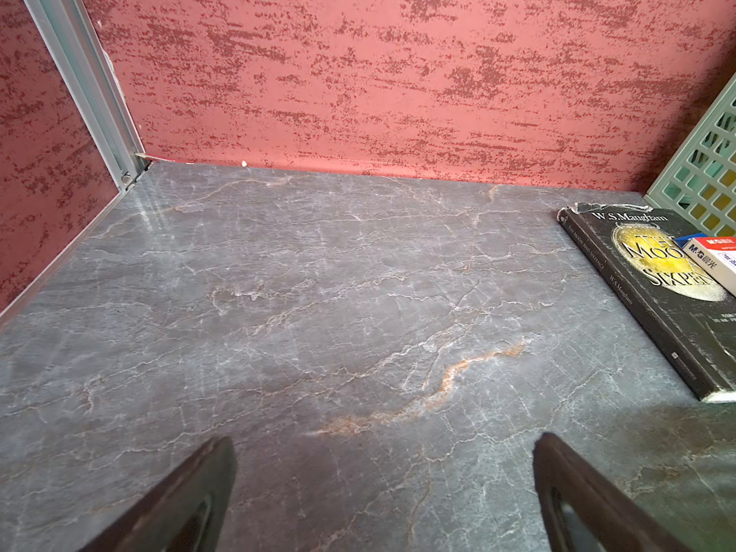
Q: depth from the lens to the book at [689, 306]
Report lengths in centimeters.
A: 26.0 cm
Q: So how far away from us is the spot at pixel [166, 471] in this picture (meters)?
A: 0.172 m
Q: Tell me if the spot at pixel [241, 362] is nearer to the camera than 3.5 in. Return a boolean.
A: False
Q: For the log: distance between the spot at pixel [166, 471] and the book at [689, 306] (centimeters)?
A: 40.8 cm
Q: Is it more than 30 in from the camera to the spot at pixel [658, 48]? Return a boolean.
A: False
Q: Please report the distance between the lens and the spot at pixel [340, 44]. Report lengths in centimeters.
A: 34.9 cm
